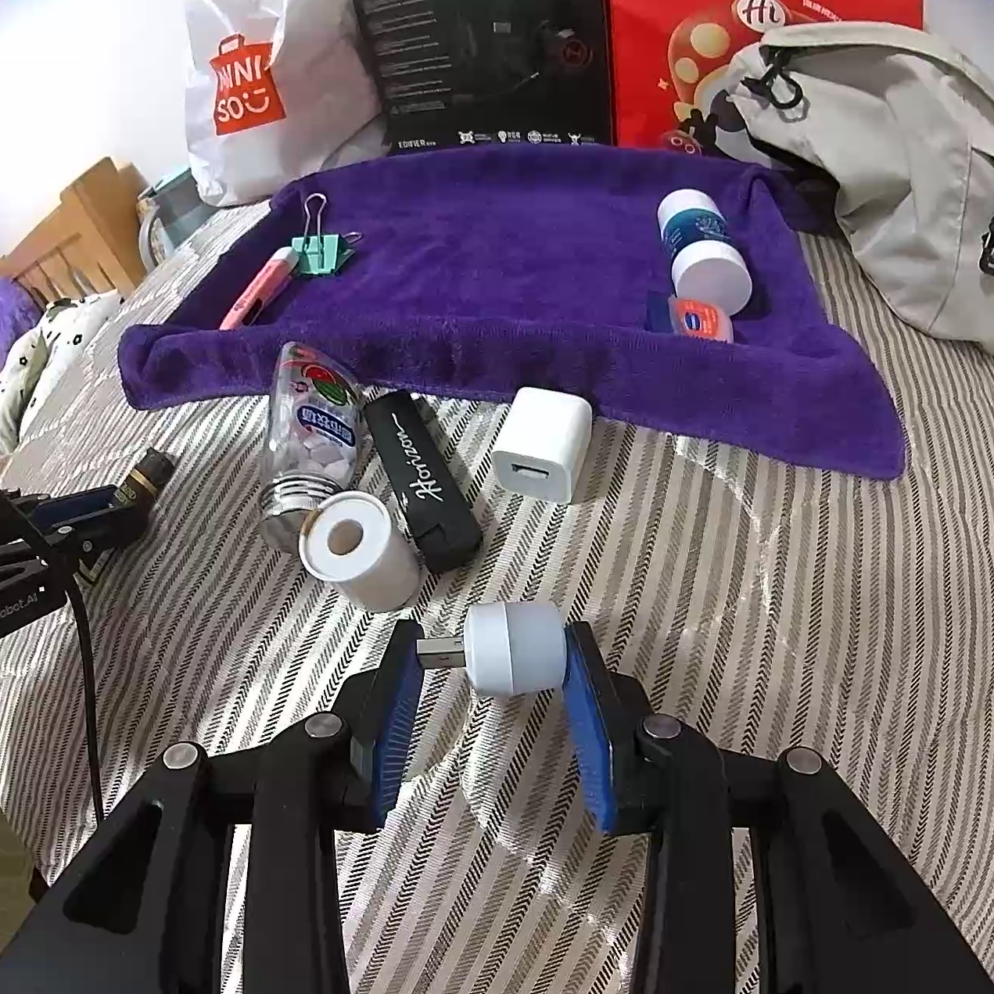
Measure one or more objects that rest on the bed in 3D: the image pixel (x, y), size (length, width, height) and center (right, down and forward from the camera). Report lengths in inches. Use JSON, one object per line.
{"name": "white paper roll", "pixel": [352, 543], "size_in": [1.3, 1.1, 1.2], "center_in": [-1.6, 0.8, 5.8]}
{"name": "white USB charger", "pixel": [539, 450], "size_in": [1.2, 1.1, 0.9], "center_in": [0.7, -0.6, 6.3]}

